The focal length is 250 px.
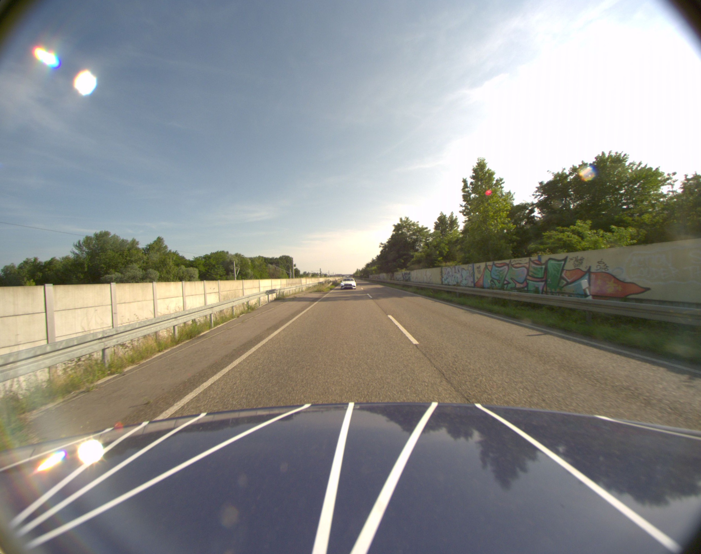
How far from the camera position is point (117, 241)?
6293 cm

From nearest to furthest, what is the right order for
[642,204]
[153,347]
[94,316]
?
[153,347], [94,316], [642,204]

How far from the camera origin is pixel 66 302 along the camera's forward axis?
9881 millimetres

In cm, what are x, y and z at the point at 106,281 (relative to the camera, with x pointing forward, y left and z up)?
(5370, 5358, -29)

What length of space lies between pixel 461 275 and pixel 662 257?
12.2 metres

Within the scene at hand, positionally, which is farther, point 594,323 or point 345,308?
point 345,308

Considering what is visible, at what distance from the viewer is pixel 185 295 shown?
1696 centimetres

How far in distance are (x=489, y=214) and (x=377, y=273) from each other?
58.5 meters

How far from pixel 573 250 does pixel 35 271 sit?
127566 mm

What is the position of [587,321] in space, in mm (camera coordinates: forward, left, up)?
(6502, -6234, -1108)

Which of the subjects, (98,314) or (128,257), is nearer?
(98,314)

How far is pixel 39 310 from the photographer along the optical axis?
9032 mm

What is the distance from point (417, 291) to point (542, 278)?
10192 mm

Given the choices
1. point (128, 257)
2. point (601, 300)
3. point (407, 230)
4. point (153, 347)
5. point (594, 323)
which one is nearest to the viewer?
point (153, 347)

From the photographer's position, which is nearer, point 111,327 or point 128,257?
point 111,327

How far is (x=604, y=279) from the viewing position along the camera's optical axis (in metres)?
8.19

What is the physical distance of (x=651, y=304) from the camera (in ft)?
22.9

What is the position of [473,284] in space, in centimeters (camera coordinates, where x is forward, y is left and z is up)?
(1716, -846, -31)

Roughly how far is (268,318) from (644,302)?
1220 centimetres

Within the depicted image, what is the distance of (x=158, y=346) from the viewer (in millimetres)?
5820

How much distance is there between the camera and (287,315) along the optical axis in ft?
36.0

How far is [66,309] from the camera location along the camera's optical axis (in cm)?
985

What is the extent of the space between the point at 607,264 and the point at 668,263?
1563 millimetres
